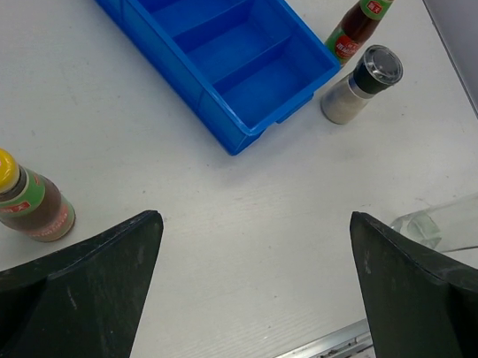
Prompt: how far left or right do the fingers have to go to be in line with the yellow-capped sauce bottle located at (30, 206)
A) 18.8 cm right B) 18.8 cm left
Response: B) 18.8 cm left

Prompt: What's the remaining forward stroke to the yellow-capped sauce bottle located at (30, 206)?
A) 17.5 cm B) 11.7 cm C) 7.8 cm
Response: C) 7.8 cm

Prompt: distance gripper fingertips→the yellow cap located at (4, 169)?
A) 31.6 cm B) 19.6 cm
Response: B) 19.6 cm

